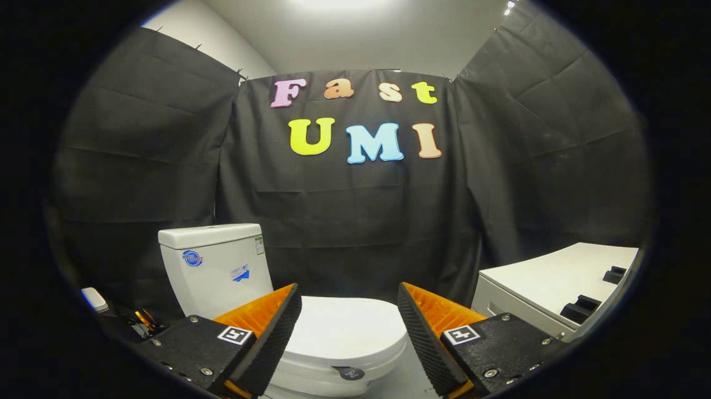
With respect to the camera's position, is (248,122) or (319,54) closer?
(248,122)

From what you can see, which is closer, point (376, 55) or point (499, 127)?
point (499, 127)

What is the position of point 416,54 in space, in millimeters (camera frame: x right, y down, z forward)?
(890, -2429, 2062)

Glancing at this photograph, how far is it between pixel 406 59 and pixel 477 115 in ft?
6.794

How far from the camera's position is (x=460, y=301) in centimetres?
109.2

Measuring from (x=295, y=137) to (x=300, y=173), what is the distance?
327 mm

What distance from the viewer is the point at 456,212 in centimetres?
119.4

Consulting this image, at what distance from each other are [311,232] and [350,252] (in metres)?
0.294

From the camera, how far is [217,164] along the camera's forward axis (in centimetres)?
124.8

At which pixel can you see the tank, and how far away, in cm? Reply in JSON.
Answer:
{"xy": [215, 267], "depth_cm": 40.3}

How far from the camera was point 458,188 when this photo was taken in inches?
47.16

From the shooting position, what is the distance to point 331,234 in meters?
1.268

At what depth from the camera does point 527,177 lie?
74.1 cm

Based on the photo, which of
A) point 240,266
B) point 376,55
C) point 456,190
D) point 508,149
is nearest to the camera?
point 240,266

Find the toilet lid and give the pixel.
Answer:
(347, 330)

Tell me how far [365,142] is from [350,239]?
0.755 m

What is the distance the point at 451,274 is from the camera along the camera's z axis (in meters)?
1.179

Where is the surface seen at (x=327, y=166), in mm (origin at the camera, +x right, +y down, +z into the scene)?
(-187, -250, 1318)

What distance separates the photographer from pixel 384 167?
4.275ft
